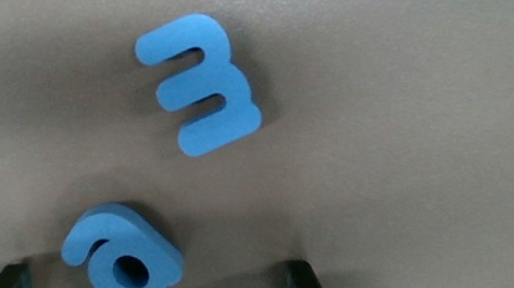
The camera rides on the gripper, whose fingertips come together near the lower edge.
lateral/vertical alignment correction for the curled blue letter at <133, 265>
I need it in mm. Roughly is fine.
The move is 6 mm to the left and 13 mm up.
